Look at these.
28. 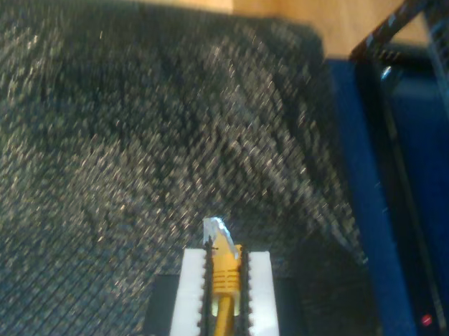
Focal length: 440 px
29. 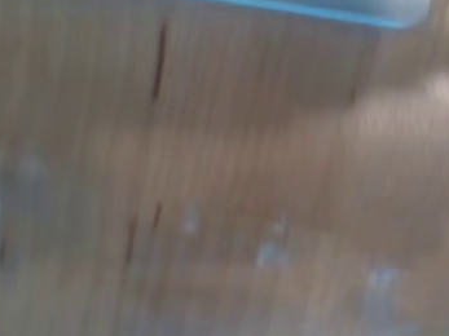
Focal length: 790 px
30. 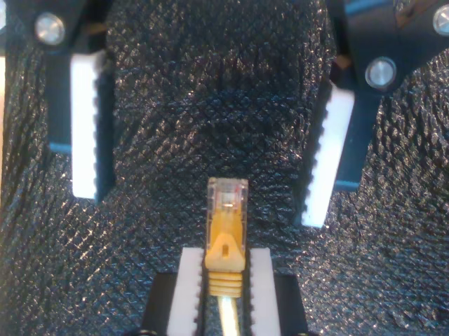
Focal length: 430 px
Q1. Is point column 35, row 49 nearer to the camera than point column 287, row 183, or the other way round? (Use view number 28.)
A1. Point column 35, row 49.

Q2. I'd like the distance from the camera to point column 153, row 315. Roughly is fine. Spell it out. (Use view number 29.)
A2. One hundred seventy-five millimetres.

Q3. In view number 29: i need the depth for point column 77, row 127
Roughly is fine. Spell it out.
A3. One hundred sixty-nine millimetres.

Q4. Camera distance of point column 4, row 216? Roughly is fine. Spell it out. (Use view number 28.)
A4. Three hundred fifty-nine millimetres.

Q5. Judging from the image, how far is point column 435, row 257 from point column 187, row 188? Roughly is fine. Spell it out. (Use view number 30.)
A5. Two hundred twelve millimetres.

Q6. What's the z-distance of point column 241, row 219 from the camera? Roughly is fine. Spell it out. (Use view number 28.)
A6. Four hundred thirty-five millimetres.

